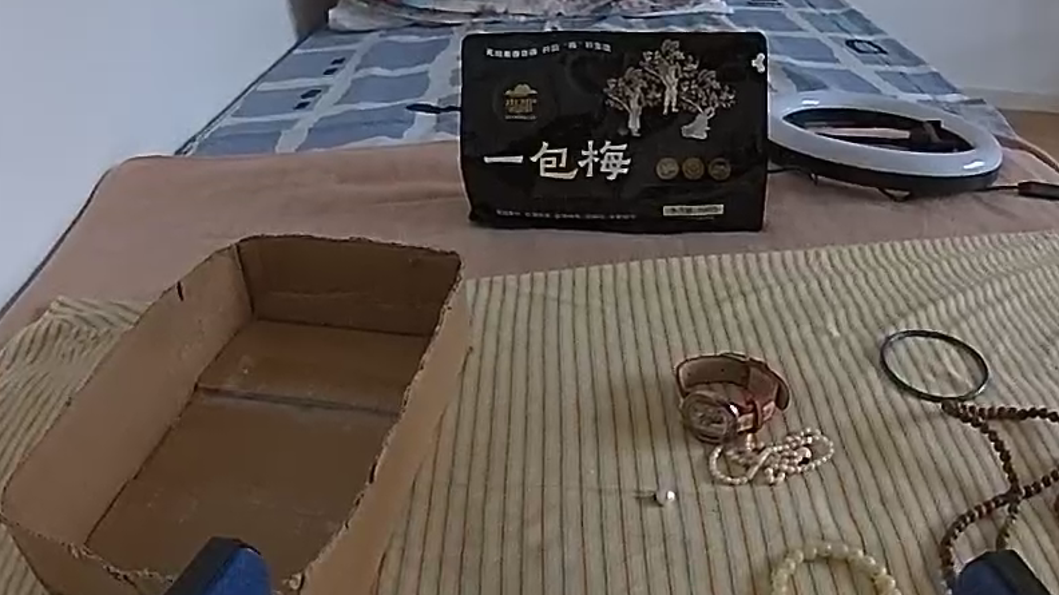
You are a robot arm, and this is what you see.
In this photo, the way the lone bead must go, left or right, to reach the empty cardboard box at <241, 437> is left.
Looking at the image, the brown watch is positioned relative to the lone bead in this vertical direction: up.
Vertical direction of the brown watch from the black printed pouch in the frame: down
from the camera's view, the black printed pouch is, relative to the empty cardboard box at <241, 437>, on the right.
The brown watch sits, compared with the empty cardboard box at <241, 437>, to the right in the photo.
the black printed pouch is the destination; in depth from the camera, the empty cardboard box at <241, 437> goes farther
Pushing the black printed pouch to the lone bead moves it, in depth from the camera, closer
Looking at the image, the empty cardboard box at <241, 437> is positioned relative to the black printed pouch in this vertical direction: down.
